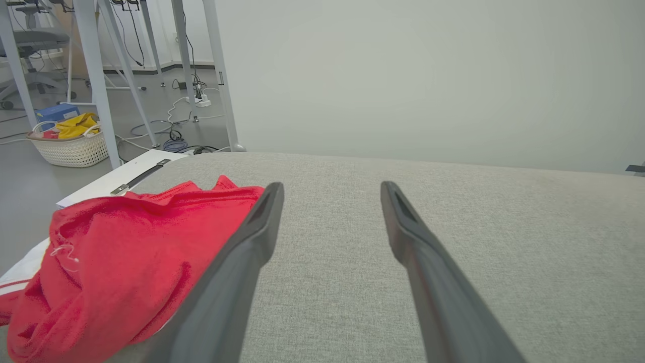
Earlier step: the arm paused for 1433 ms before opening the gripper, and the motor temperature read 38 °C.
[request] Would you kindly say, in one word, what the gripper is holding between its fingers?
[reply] Nothing
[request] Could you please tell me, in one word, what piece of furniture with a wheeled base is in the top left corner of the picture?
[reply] Chair
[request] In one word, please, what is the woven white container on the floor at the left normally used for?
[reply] Storage
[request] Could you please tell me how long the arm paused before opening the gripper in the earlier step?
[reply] The arm paused for 1433 ms before opening the gripper.
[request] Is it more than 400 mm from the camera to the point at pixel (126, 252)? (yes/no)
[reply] no
